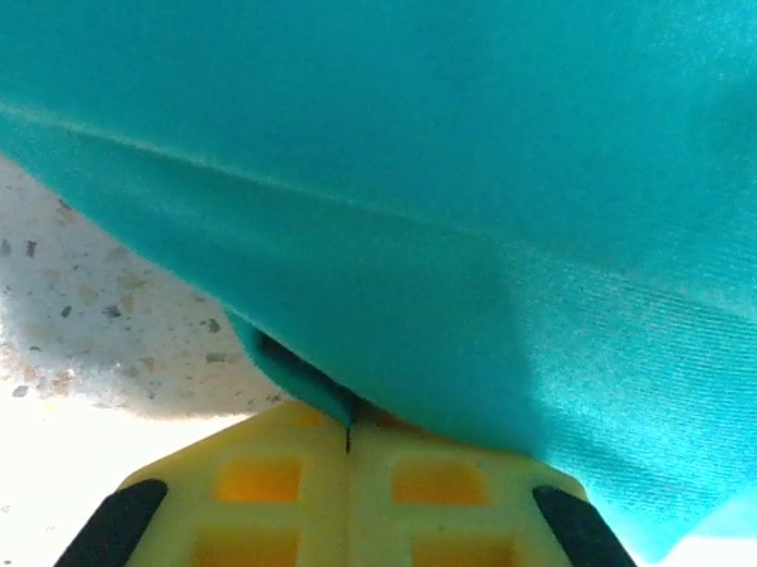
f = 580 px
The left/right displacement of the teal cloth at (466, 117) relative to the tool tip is 1.3cm to the right.
